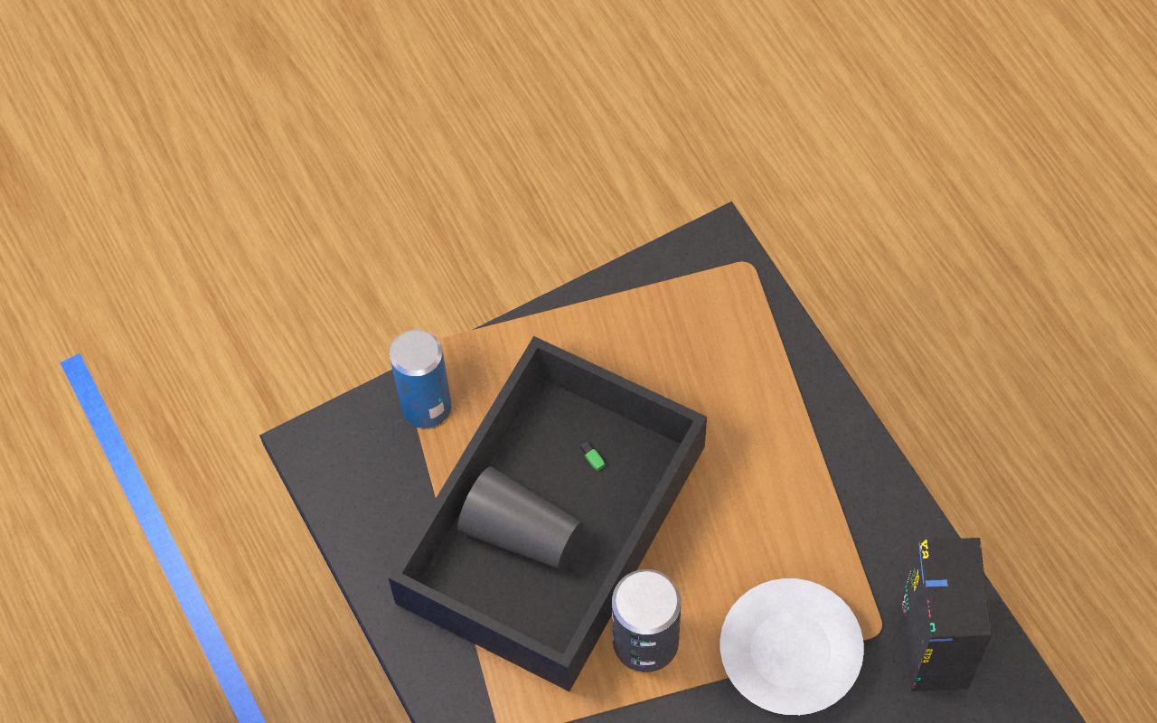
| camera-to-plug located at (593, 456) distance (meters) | 2.28 |
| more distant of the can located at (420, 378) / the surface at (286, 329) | surface at (286, 329) |
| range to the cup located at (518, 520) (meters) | 2.19 |
